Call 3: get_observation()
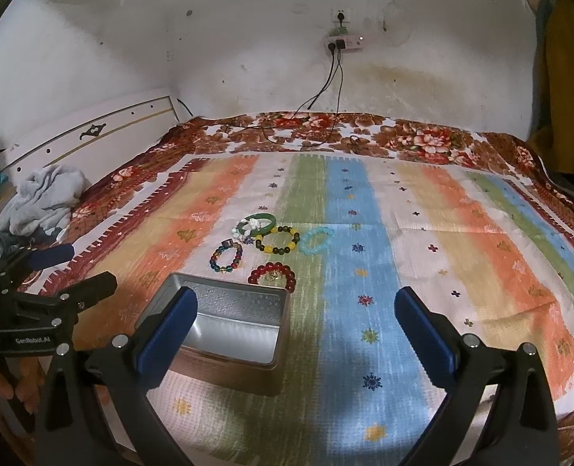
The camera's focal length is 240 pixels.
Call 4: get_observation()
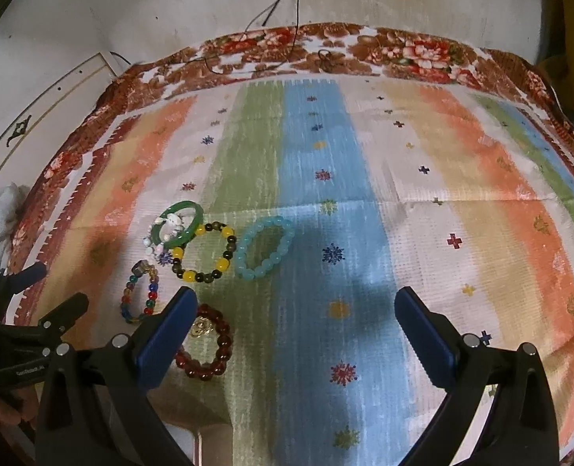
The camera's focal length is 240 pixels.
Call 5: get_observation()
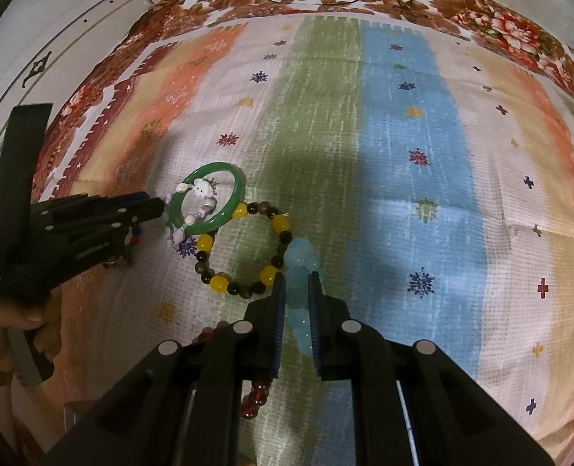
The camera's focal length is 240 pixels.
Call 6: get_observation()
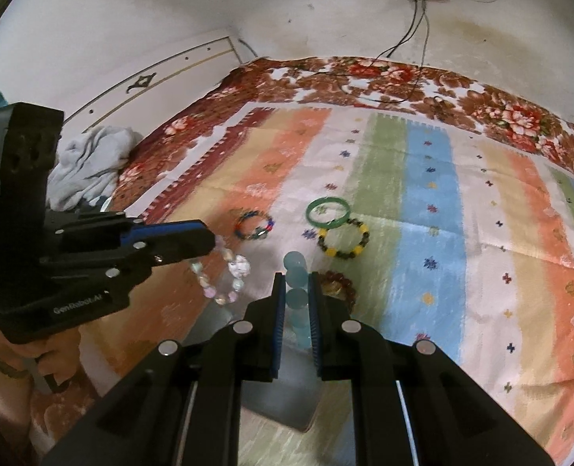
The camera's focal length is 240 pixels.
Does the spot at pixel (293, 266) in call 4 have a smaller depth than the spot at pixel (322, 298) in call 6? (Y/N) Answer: N.
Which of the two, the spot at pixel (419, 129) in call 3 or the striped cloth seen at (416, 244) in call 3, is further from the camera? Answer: The spot at pixel (419, 129) in call 3.
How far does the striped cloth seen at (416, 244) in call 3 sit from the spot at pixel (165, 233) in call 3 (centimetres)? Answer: 48.2 centimetres.
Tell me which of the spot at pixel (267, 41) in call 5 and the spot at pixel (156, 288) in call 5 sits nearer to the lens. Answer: The spot at pixel (156, 288) in call 5.
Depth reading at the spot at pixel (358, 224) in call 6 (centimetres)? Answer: 36.9 centimetres.
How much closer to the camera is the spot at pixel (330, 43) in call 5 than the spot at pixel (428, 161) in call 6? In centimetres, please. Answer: 16.8 centimetres.
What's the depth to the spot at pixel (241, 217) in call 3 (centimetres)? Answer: 48.7 centimetres.
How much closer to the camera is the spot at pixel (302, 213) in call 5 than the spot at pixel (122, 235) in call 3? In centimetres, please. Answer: 24.7 centimetres.
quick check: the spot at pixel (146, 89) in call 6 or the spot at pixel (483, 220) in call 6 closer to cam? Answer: The spot at pixel (483, 220) in call 6.
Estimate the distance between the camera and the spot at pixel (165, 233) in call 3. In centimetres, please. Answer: 44.6 centimetres.
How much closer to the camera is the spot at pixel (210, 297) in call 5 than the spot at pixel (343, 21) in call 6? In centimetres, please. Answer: 54.9 centimetres.
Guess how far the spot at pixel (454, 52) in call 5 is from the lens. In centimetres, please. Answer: 25.4 centimetres.
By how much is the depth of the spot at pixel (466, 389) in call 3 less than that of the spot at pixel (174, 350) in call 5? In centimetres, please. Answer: 2.3 centimetres.
